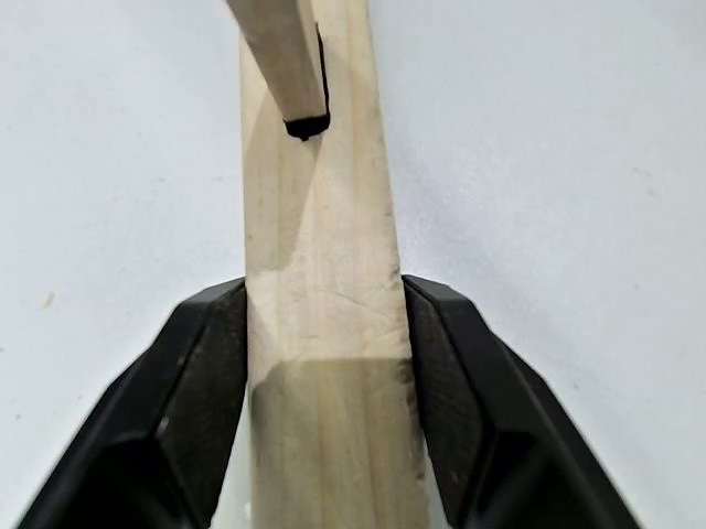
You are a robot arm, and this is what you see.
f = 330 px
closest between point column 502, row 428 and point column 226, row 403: point column 502, row 428
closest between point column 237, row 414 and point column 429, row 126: point column 237, row 414
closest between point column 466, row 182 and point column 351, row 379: point column 351, row 379
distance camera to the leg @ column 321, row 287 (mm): 81
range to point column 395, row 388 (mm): 73
